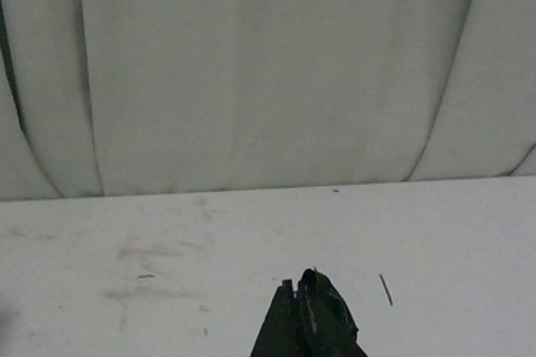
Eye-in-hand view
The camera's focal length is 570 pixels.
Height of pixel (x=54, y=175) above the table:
3.6 cm.
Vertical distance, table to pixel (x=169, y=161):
4.8 cm.
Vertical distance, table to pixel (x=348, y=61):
15.7 cm.
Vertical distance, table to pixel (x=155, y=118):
10.3 cm.
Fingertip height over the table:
27.1 cm.
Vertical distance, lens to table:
34.1 cm.
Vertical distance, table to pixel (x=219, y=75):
14.7 cm.
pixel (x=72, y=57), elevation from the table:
17.3 cm.
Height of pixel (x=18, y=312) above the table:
0.0 cm.
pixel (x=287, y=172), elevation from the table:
2.5 cm.
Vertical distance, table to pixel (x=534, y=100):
10.8 cm.
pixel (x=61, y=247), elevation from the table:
0.0 cm.
